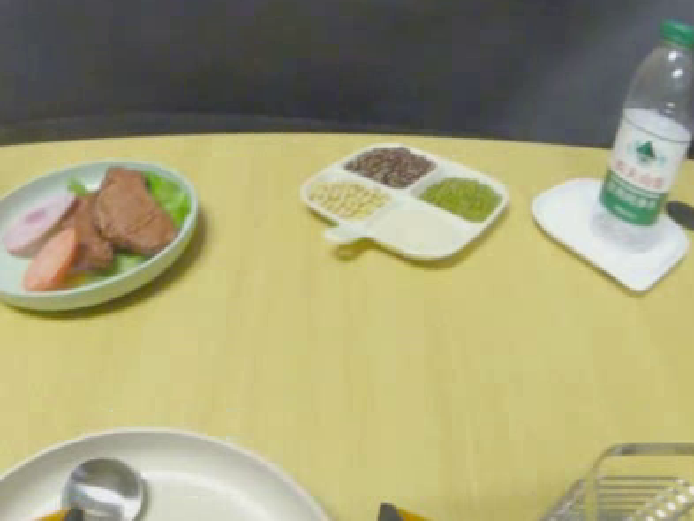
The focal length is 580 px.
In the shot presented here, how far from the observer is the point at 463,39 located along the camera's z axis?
64.3 cm

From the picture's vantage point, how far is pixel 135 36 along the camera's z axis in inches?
25.37

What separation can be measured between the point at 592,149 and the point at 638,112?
0.272 meters

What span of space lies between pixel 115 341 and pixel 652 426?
0.384 meters

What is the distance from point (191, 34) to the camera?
64.6cm

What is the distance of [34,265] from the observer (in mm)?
431

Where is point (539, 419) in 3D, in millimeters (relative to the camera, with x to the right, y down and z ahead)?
(126, 111, 343)

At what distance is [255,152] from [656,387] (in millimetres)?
498

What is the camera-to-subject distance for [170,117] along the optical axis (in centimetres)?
73.1

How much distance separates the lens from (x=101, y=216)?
47.1 cm

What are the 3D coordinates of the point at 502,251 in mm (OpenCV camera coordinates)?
(135, -10, 490)

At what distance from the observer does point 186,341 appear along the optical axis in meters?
0.394

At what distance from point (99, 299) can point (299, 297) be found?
15.2 centimetres

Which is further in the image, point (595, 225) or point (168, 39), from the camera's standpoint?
point (168, 39)

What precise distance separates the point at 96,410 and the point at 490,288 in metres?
0.310

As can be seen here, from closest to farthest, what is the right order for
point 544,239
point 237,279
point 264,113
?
point 237,279 < point 544,239 < point 264,113

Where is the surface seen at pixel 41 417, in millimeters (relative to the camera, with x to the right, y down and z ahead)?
(-197, 117, 327)

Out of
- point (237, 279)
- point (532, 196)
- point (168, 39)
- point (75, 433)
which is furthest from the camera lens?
point (168, 39)

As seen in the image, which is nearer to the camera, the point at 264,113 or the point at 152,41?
the point at 152,41

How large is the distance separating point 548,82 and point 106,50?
0.558m

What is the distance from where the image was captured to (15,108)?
0.710 m

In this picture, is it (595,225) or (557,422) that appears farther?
(595,225)

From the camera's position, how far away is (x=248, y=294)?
44.1 cm
